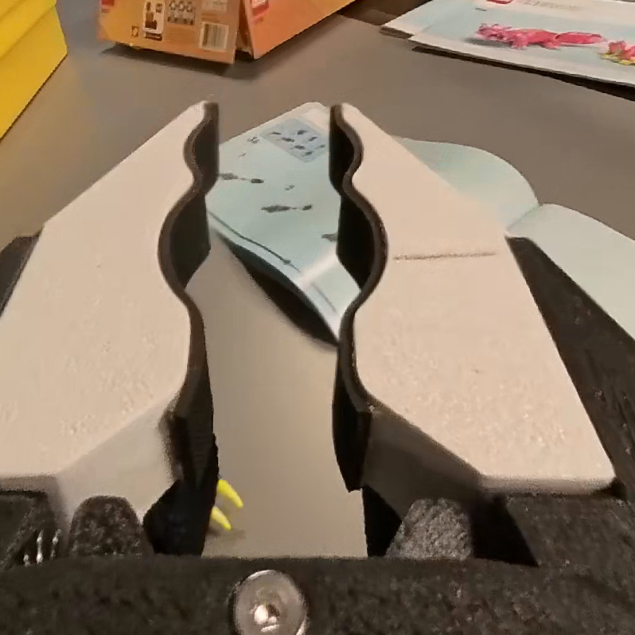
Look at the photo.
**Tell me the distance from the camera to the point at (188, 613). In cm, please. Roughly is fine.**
6

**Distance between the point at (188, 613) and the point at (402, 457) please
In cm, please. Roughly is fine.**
3

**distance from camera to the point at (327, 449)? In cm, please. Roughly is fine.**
24

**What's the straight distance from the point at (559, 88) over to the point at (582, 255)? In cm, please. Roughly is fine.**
17

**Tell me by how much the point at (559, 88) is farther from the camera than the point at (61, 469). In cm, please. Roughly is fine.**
33

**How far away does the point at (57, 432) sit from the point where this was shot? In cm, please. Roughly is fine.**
7

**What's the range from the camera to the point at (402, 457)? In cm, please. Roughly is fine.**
8

